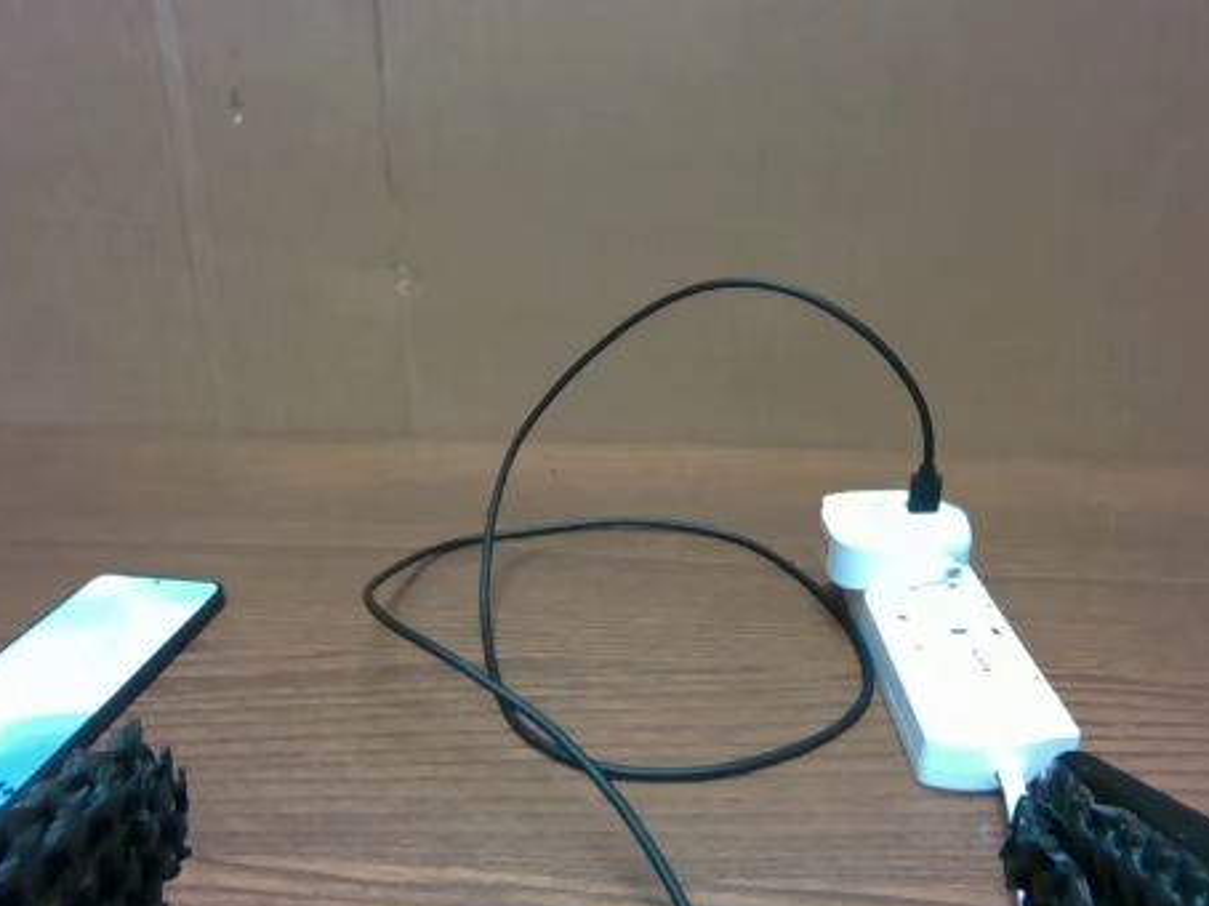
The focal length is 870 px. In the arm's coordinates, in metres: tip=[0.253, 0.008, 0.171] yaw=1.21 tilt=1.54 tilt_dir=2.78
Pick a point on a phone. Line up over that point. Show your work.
Phone: pixel (38, 702)
Where the gripper would land: below the picture
Gap right in the picture: about -0.248 m
Gap up in the picture: about 0.213 m
Picture right, in the arm's axes = (cos(yaw), sin(yaw)) = (cos(1.21), sin(1.21)) = (0.353, 0.936)
Picture up, in the arm's axes = (-sin(yaw), cos(yaw)) = (-0.936, 0.353)
Move = gap right * picture right + gap up * picture up = -0.248 * (0.353, 0.936) + 0.213 * (-0.936, 0.353) = (-0.287, -0.157) m
New position = tip + move = (0.253, 0.008) + (-0.287, -0.157) = (-0.034, -0.149) m
Length of the move = sqrt((-0.287)^2 + (-0.157)^2) = 0.327 m
Already lined up (within 0.02 m)? 0.327 >= 0.02, so no
